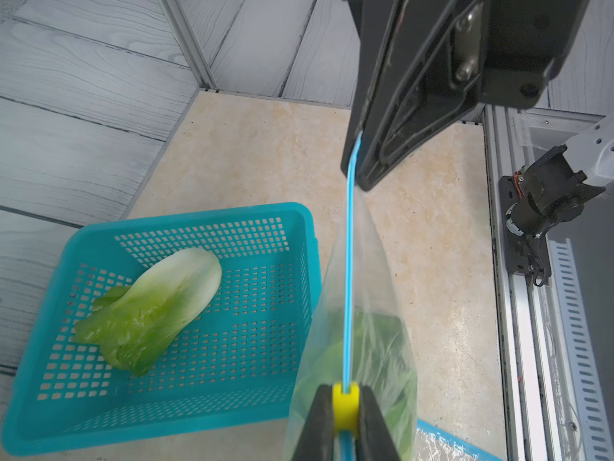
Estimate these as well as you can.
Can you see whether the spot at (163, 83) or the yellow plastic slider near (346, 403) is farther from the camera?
the spot at (163, 83)

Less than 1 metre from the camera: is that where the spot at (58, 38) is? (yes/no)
yes

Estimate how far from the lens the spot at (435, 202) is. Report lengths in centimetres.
~47.4 centimetres

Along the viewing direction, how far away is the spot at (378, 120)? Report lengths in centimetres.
~9.5 centimetres

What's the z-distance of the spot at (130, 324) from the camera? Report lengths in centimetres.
~32.9 centimetres

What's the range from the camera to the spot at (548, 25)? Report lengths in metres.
~0.090 metres

